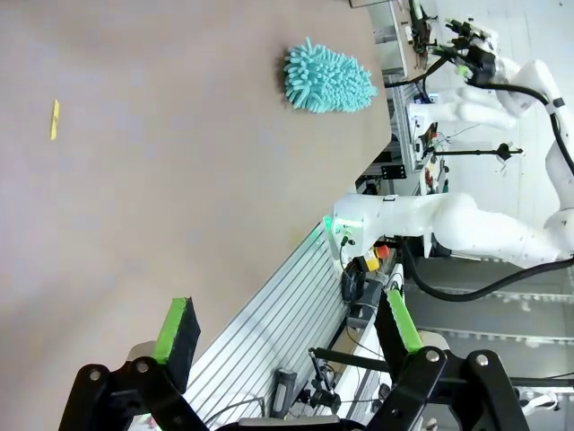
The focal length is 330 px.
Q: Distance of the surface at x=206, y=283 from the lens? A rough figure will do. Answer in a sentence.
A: It's about 36 centimetres away.
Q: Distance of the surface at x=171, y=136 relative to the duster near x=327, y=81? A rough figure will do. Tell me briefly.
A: Approximately 30 centimetres.
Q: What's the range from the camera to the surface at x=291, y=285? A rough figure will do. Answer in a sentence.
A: It's 75 centimetres away.
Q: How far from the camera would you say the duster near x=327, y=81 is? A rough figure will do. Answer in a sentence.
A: That's 49 centimetres.
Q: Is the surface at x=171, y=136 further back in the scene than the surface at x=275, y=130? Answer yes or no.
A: No.
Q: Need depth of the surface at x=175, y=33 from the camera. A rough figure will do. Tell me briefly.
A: Around 29 centimetres.
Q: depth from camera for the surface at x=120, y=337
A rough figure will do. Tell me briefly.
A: Looks like 26 centimetres.
